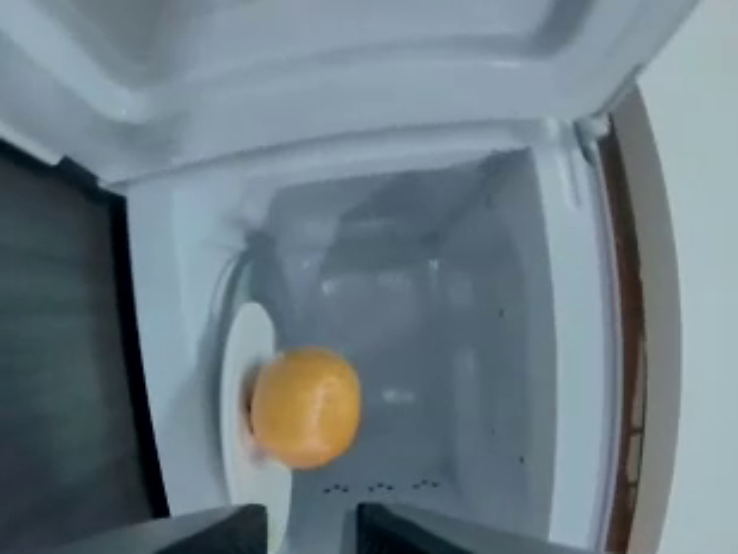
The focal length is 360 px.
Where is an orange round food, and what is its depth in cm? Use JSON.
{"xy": [306, 399], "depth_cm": 18.0}
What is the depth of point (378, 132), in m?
0.148
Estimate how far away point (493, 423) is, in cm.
30.7
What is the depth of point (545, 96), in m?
0.117
